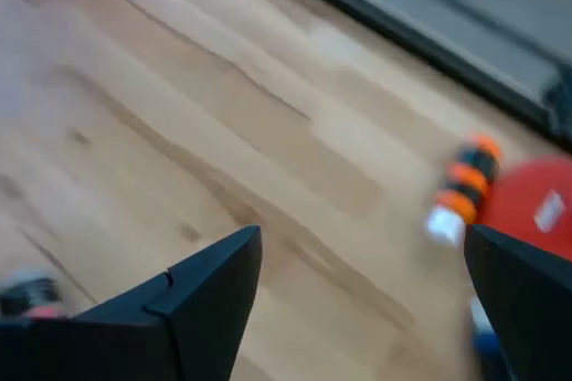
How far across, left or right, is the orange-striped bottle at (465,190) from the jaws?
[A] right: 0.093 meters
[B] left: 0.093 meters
A
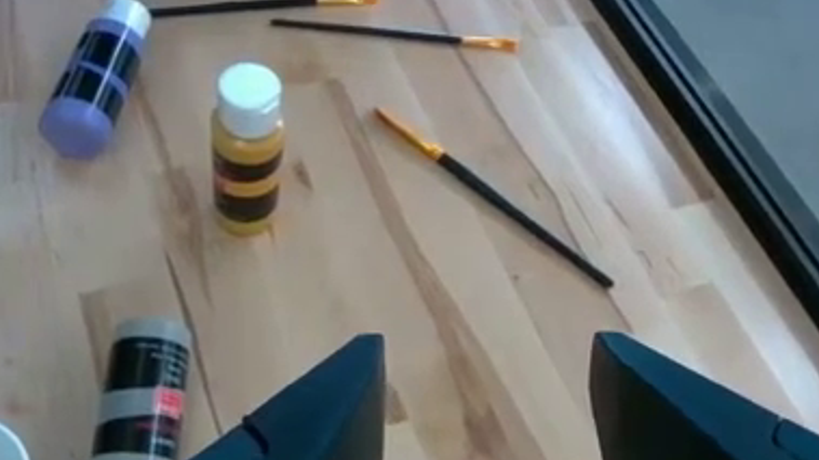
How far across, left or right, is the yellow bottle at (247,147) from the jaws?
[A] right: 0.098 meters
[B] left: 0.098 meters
B
